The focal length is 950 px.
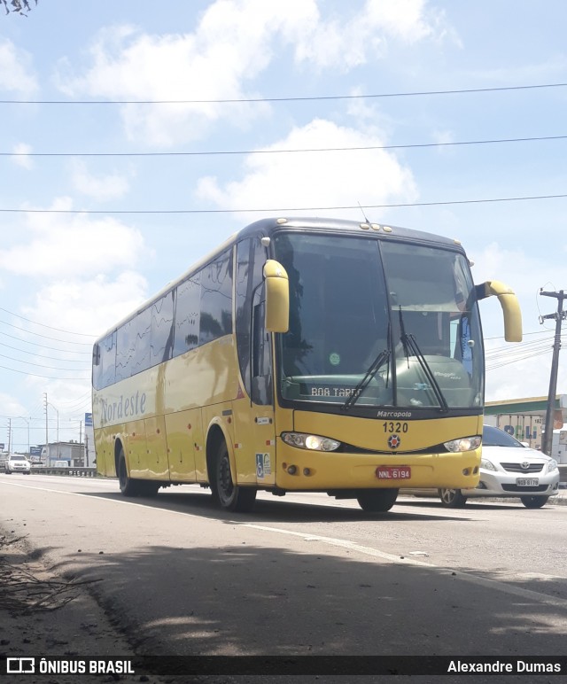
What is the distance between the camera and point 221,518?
12.8m

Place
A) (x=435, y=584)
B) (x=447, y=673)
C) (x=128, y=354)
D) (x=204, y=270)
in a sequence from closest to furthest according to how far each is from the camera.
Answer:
(x=447, y=673) → (x=435, y=584) → (x=204, y=270) → (x=128, y=354)

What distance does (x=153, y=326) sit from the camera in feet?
60.7

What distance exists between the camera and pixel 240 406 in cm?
1289

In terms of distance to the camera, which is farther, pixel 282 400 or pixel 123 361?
pixel 123 361

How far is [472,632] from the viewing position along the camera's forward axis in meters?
5.04

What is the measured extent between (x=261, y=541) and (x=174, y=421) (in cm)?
741

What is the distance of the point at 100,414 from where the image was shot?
24609 mm

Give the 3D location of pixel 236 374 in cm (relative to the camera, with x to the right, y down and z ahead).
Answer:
(-64, 44, 1304)

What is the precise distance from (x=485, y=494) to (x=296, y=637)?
492 inches

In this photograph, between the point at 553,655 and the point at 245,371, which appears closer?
the point at 553,655

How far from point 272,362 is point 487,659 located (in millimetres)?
7567

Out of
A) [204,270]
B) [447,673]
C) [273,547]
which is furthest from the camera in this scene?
[204,270]

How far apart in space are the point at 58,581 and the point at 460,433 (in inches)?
263

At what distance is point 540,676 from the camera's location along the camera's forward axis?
165 inches

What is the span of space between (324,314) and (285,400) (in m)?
1.24

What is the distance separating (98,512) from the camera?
554 inches

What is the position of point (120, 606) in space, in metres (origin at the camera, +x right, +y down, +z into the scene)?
(-1.03, 1.66, 5.97)

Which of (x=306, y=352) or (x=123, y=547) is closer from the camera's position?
(x=123, y=547)

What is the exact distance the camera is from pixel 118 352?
73.0 ft

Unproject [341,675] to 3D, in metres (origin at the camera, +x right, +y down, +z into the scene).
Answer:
(0.26, 1.49, 4.24)

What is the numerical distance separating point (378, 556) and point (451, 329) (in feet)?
17.0

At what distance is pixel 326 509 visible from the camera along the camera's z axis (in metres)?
15.9
